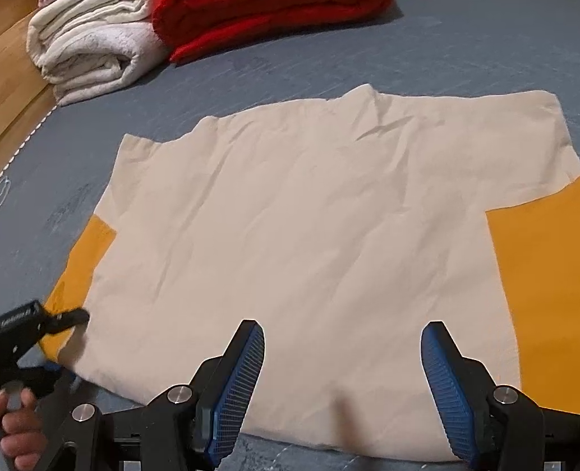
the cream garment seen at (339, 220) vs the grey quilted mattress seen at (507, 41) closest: The cream garment
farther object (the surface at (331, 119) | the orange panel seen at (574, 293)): The surface at (331, 119)
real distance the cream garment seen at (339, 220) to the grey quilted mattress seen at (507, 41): 53.5 centimeters
